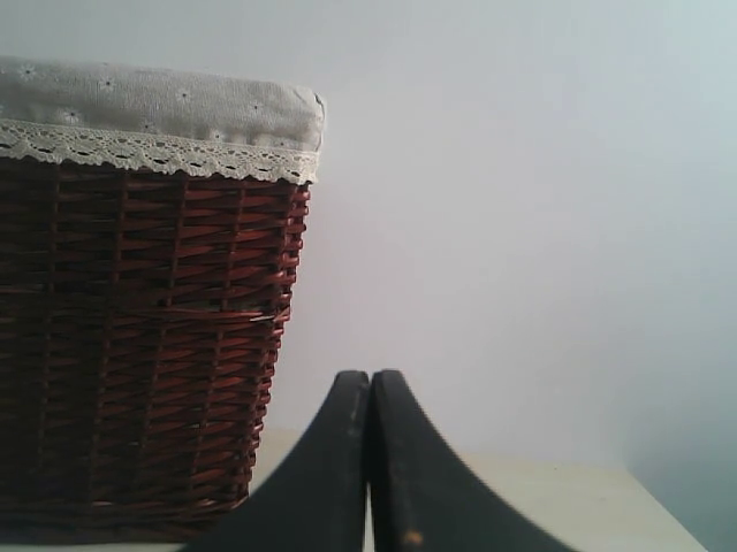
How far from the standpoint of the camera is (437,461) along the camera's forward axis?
8.2cm

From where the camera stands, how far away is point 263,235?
1.419 ft

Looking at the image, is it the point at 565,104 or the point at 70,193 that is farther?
the point at 565,104

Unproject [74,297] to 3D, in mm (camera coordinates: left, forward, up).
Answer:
(209, 409, -31)

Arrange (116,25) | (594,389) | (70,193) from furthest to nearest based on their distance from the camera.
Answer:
(594,389) → (116,25) → (70,193)

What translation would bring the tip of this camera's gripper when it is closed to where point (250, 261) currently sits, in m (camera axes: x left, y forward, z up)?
(0.088, 0.314, 0.026)

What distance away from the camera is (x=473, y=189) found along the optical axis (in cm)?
64.7

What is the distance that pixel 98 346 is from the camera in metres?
0.420

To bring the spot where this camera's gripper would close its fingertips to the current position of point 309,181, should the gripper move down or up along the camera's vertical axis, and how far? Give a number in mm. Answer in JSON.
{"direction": "up", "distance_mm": 88}

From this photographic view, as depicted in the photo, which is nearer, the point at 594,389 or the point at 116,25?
the point at 116,25

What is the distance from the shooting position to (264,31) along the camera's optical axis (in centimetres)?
59.9

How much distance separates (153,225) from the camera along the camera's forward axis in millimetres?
408

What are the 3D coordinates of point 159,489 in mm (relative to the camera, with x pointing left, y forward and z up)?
(168, 464, -191)

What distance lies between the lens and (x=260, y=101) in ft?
1.314

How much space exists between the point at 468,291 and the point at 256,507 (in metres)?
0.619

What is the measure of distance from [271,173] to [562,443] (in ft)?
1.748

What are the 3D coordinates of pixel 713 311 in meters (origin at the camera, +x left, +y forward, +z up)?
(-0.419, 0.693, -0.069)

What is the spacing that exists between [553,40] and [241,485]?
543mm

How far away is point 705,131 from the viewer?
64.4 cm

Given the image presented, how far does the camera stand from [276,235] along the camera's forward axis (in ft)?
1.431

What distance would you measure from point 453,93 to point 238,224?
31.5 cm

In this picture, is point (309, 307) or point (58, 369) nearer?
point (58, 369)

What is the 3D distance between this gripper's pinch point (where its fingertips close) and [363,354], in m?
0.572

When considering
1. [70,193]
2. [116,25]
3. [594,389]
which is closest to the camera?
[70,193]

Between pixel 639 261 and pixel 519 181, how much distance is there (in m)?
0.176

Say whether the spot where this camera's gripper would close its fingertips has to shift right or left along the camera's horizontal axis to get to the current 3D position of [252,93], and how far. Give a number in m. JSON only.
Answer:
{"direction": "left", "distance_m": 0.079}

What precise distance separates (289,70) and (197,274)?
284 mm
